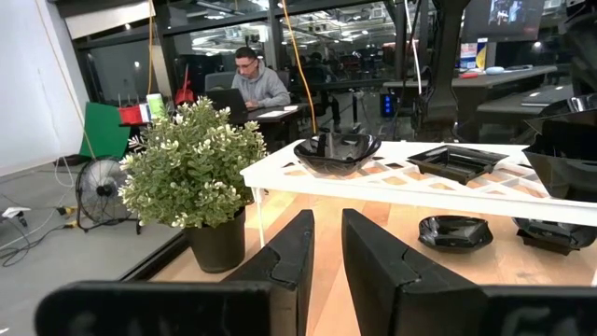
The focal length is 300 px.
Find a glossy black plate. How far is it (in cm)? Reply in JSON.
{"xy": [452, 233], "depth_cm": 38.9}
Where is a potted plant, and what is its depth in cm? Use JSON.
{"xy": [185, 191], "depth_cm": 31.2}
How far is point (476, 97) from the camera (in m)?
1.164
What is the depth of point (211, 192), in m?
0.308
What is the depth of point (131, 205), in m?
0.321
